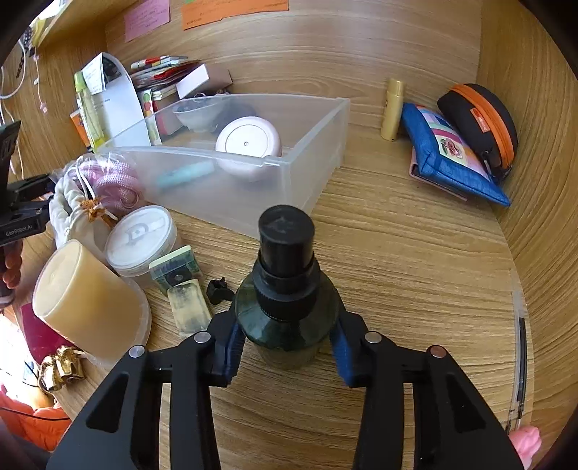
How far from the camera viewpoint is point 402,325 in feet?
0.403

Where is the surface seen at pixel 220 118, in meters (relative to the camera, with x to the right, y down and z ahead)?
(-0.092, -0.174, 0.275)

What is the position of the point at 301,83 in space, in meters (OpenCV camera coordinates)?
(0.028, -0.264, 0.309)

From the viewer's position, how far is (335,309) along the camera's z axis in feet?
0.279

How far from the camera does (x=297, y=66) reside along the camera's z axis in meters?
0.288

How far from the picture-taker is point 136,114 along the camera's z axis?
0.283m

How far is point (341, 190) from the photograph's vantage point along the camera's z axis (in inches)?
8.47

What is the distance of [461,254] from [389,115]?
0.746 feet

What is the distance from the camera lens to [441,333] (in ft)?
0.375

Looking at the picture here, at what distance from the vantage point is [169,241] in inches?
5.66

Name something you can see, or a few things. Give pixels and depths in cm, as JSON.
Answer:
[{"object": "box", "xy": [235, 188], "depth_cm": 13.4}]

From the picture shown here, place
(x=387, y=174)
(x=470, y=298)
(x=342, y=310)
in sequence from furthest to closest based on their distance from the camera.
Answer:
(x=387, y=174) > (x=470, y=298) > (x=342, y=310)

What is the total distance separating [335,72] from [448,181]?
9.94 inches

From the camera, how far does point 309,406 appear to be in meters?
0.096

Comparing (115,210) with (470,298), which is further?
(115,210)

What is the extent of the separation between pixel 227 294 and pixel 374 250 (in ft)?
0.371

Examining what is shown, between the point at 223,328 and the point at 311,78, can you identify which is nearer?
the point at 223,328

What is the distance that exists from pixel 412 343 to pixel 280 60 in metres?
0.413
